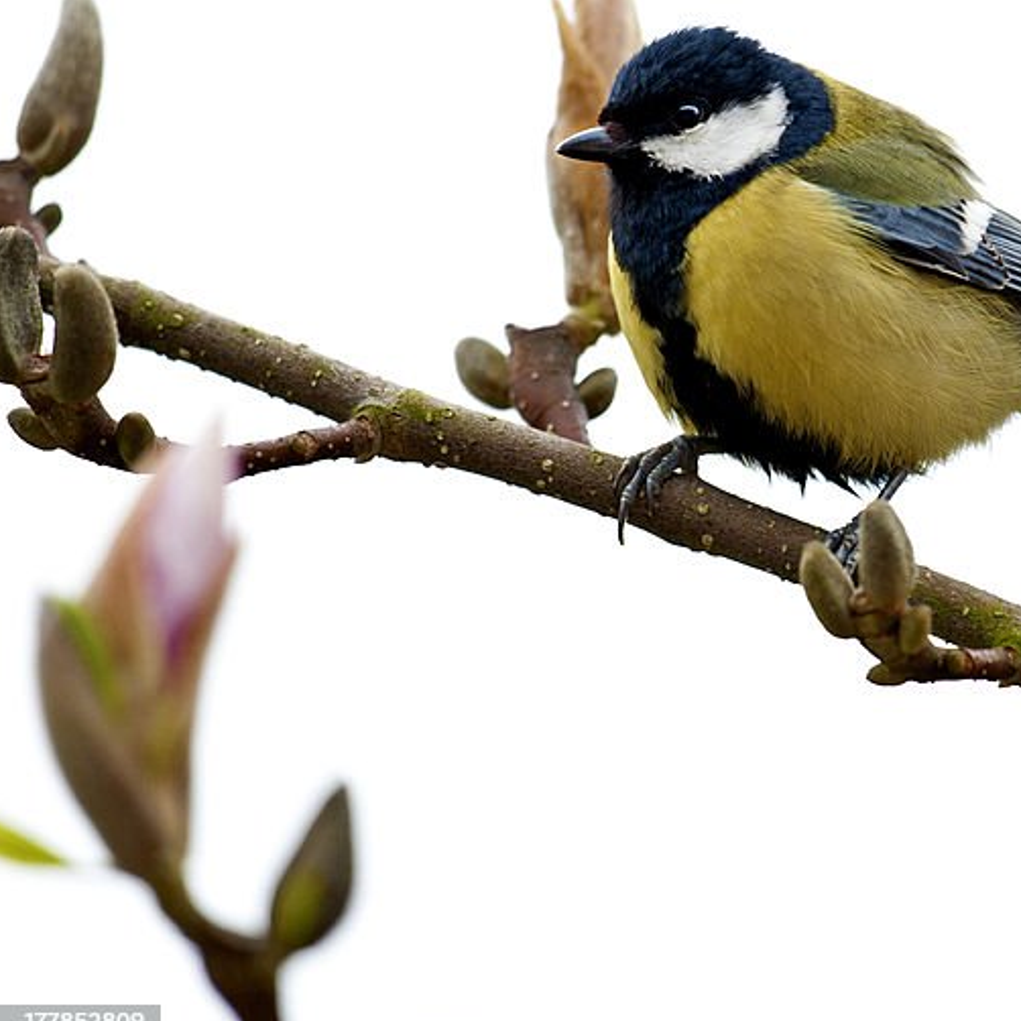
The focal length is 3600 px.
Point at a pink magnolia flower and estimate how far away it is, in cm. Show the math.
Position in the image: (143, 659)
Endpoints: (112, 857), (184, 448)
Apparent span = √((184 - 112)² + (857 - 448)²) = 415 px
True span ≈ 5.3 cm
Depth = focal length · true span / apparent span = 3600 · 5.3 / 415 = 46.0 cm
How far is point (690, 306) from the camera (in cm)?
89.9
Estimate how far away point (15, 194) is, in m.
0.648
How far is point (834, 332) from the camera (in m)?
0.900
